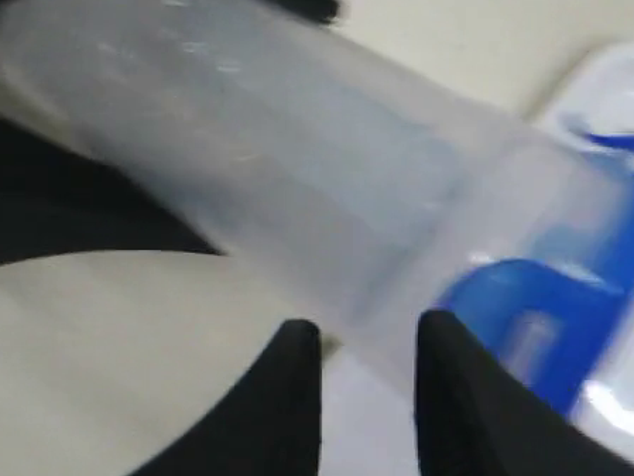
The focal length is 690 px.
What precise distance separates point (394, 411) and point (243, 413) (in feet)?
0.618

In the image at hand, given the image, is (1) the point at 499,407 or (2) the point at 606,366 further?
(2) the point at 606,366

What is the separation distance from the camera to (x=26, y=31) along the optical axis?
221mm

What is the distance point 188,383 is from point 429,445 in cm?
16.2

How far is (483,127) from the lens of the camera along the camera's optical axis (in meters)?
0.246

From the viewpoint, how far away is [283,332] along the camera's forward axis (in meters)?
0.109

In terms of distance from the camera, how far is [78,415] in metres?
0.250

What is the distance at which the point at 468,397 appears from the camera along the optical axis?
0.086 meters

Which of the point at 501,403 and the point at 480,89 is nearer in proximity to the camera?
the point at 501,403

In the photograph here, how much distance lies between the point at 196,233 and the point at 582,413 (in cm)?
16.8

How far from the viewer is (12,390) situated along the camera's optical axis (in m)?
0.246

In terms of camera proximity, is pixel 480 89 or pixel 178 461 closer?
pixel 178 461

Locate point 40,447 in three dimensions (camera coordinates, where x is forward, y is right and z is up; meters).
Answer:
(0.251, -0.096, -0.072)

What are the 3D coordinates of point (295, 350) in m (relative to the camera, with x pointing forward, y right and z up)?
(0.101, -0.003, -0.016)

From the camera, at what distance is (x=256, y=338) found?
0.253m

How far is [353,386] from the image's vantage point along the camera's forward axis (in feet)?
0.847

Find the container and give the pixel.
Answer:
(244,134)
